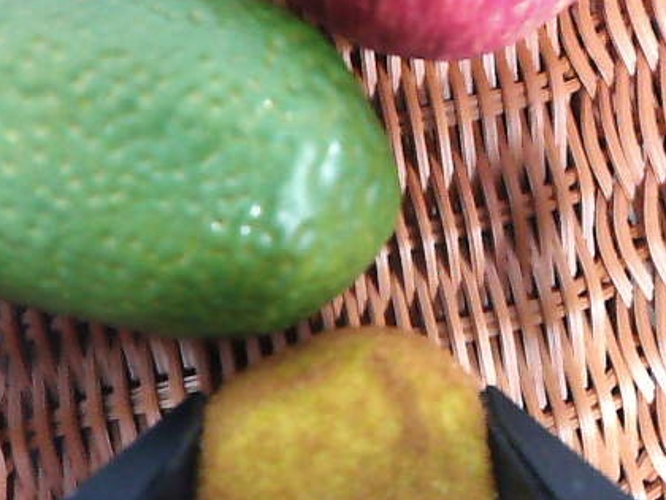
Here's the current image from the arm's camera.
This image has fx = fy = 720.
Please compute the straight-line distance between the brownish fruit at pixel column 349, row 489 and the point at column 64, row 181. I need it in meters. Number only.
0.057
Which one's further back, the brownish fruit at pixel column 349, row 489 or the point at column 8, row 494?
point at column 8, row 494
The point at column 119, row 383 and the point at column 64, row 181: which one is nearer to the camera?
point at column 64, row 181
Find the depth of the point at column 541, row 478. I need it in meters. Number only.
0.090
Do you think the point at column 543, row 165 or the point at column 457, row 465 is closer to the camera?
point at column 457, row 465
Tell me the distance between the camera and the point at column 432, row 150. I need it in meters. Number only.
0.154
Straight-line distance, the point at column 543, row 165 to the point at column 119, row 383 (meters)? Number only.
0.099
